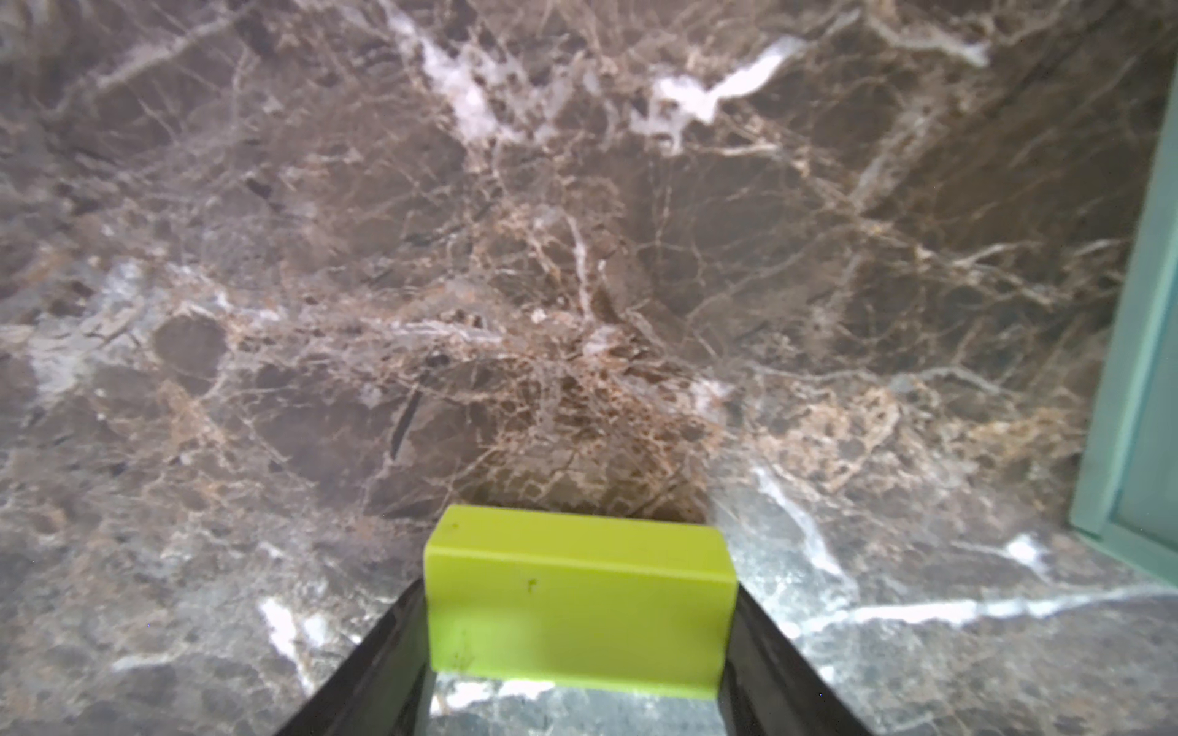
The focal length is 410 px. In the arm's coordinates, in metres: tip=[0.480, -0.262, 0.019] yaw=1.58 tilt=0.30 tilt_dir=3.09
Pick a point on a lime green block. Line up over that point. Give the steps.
Lime green block: at (575, 610)
Spot straight below the gripper: (576, 601)
Offset right in the picture ≈ -0.001 m
Offset up in the picture ≈ 0.008 m, ignoring height (the point only appears below the landing spot because of the viewpoint)
Picture right, in the arm's axes = (cos(yaw), sin(yaw)) = (cos(1.58), sin(1.58)) = (-0.009, 1.000)
Picture up, in the arm's axes = (-sin(yaw), cos(yaw)) = (-1.000, -0.009)
Move = offset right · picture right + offset up · picture up = -0.001 · (-0.009, 1.000) + 0.008 · (-1.000, -0.009) = (-0.008, -0.001) m
New position = tip + move = (0.480, -0.262) + (-0.008, -0.001) = (0.472, -0.263) m
Length of the move = √((-0.008)² + (-0.001)²) = 0.008 m
Lined up before the move (within 0.02 m)? 0.008 < 0.02, so yes
